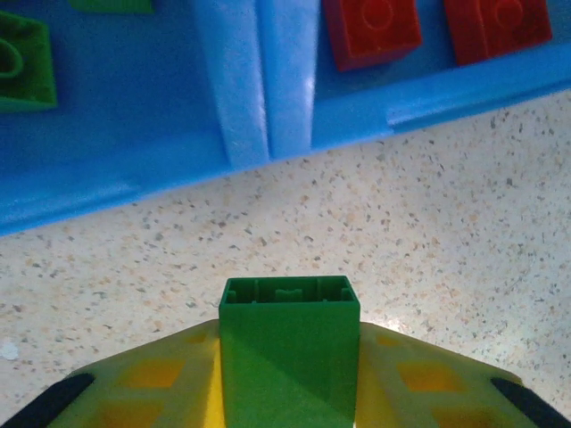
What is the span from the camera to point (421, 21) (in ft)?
0.531

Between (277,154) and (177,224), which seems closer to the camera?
(277,154)

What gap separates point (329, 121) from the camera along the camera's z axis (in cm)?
10.8

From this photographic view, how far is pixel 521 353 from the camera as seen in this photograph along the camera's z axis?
0.190 meters

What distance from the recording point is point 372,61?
0.148 metres

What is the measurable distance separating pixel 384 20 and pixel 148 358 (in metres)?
0.144

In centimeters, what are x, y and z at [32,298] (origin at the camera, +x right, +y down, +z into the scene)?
(-11.3, 3.8, 15.4)

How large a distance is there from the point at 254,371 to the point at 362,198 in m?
0.108

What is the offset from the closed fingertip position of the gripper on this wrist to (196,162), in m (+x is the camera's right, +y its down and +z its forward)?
(-0.028, -0.049, 0.010)

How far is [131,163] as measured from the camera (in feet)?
0.336

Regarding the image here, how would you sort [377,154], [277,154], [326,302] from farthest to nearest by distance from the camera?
[377,154]
[277,154]
[326,302]

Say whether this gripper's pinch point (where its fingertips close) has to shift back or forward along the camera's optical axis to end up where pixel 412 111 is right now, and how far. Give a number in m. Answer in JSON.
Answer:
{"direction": "forward", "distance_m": 0.020}

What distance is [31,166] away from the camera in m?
0.145

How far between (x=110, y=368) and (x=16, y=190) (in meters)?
0.067

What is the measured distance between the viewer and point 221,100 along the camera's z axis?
77 millimetres

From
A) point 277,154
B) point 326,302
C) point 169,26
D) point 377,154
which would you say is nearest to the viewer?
point 326,302

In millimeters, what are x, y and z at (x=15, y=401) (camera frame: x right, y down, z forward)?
(-122, 85, 156)

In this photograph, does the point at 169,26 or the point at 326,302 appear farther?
the point at 169,26

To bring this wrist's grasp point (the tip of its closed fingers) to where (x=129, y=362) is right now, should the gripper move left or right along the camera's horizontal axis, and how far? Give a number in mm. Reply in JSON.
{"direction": "left", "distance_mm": 32}

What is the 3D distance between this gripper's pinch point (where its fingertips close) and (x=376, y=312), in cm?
9.6

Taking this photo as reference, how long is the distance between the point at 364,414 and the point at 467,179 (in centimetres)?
14.0

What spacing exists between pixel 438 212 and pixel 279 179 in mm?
83

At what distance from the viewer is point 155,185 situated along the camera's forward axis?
0.104 m

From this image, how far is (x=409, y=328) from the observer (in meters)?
0.180

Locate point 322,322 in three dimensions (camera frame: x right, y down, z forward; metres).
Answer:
(0.009, 0.025, 0.080)

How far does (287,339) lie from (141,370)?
3.2 centimetres
